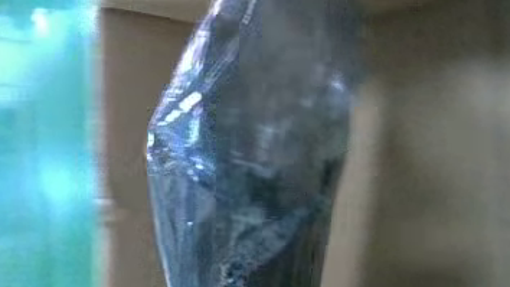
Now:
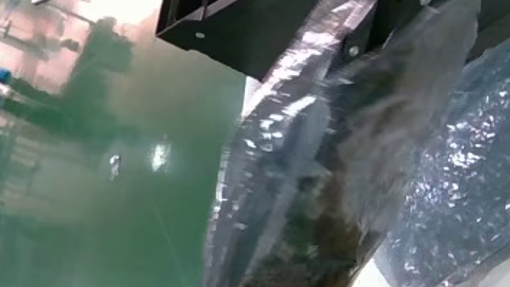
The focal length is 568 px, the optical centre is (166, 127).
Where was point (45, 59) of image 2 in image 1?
out of view
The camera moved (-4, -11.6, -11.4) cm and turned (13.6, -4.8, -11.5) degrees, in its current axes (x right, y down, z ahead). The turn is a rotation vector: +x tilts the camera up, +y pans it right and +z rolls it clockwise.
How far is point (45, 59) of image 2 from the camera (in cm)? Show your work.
In image 1: out of view, so can't triangulate
Depth ≈ 456.5 cm
